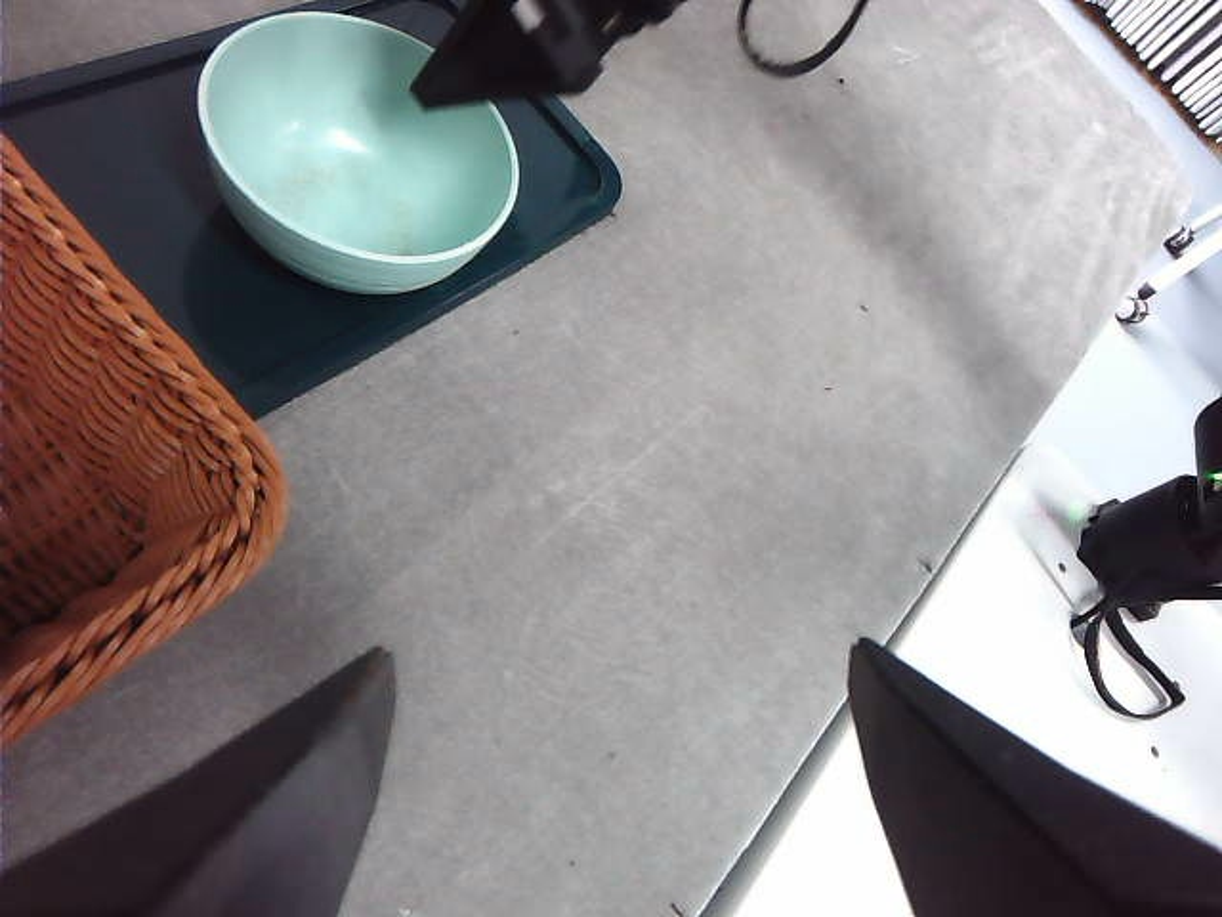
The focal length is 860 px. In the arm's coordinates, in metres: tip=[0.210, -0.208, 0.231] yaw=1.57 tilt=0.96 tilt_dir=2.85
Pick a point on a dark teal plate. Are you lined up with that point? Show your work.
Dark teal plate: pixel (107, 128)
Spot straight below the gripper: (392, 856)
Gap right in the image ≈ -0.151 m
Gap up in the image ≈ 0.260 m
Image right, in the arm's axes = (cos(yaw), sin(yaw)) = (cos(1.57), sin(1.57)) = (0.001, 1.000)
Image up, in the arm's axes = (-sin(yaw), cos(yaw)) = (-1.000, 0.001)
Move = gap right · image right + gap up · image up = -0.151 · (0.001, 1.000) + 0.260 · (-1.000, 0.001) = (-0.260, -0.151) m
New position = tip + move = (0.210, -0.208) + (-0.260, -0.151) = (-0.050, -0.359) m
Distance to move = √((-0.260)² + (-0.151)²) = 0.301 m
Lined up (within 0.02 m)? 0.301 ≥ 0.02, so no
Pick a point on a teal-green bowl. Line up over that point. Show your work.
Teal-green bowl: pixel (375, 191)
Spot straight below the gripper: (392, 856)
Gap right in the image ≈ -0.046 m
Gap up in the image ≈ 0.272 m
Image right, in the arm's axes = (cos(yaw), sin(yaw)) = (cos(1.57), sin(1.57)) = (0.001, 1.000)
Image up, in the arm's axes = (-sin(yaw), cos(yaw)) = (-1.000, 0.001)
Move = gap right · image right + gap up · image up = -0.046 · (0.001, 1.000) + 0.272 · (-1.000, 0.001) = (-0.272, -0.046) m
New position = tip + move = (0.210, -0.208) + (-0.272, -0.046) = (-0.062, -0.254) m
Distance to move = √((-0.272)² + (-0.046)²) = 0.276 m
Lined up before moving (within 0.02 m)? 0.276 ≥ 0.02, so no
